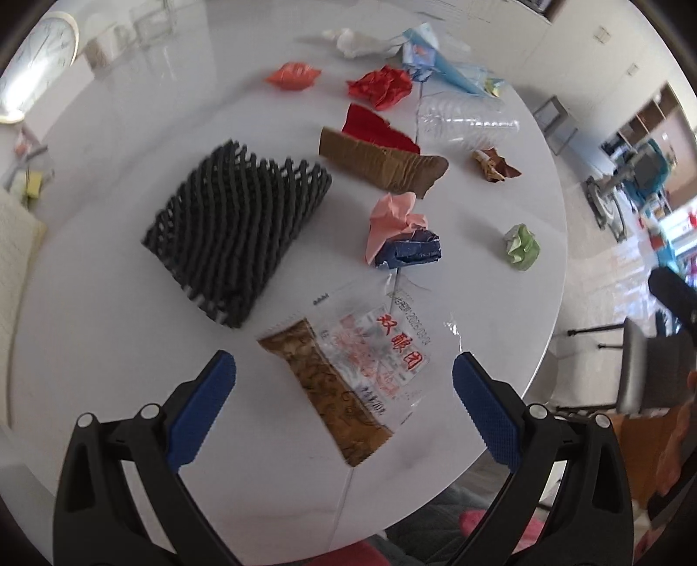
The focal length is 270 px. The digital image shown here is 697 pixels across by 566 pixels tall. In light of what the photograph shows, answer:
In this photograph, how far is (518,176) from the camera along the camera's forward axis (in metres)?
0.270

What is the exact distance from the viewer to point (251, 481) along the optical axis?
15.1 centimetres

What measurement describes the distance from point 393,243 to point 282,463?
177 mm

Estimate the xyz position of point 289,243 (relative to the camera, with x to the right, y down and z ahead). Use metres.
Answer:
(-0.038, -0.028, 0.183)

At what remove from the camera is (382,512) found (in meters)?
0.156

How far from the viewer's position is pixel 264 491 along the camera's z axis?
0.492 feet

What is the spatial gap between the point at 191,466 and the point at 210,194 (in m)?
0.209

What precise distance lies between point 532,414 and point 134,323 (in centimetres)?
25.2

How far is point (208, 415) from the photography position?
82mm

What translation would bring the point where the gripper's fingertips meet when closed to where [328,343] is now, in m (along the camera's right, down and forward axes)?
(-0.008, -0.003, 0.012)

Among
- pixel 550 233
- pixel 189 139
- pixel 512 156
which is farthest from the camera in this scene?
pixel 512 156

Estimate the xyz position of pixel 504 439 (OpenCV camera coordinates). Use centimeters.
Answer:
(5.2, 5.0, 6.4)

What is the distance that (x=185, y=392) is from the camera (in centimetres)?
7.6

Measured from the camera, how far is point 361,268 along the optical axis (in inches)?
8.09

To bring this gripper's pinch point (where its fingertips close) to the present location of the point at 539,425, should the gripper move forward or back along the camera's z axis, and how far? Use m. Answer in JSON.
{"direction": "back", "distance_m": 0.074}

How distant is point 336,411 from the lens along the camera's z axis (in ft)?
0.457

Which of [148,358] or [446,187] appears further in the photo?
[446,187]

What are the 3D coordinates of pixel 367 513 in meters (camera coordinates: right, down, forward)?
(0.019, 0.183, 0.155)

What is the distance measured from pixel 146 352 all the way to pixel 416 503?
0.822ft

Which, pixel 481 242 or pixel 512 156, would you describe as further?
pixel 512 156

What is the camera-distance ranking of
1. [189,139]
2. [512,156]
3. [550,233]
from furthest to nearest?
[512,156] → [550,233] → [189,139]

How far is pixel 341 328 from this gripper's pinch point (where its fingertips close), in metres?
0.018

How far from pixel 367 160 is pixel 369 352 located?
0.487ft

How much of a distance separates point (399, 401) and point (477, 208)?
0.202 meters

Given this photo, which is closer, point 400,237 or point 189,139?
point 400,237

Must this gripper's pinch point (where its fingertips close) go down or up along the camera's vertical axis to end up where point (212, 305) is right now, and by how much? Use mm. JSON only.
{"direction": "up", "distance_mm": 21}

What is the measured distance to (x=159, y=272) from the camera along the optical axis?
0.592 ft
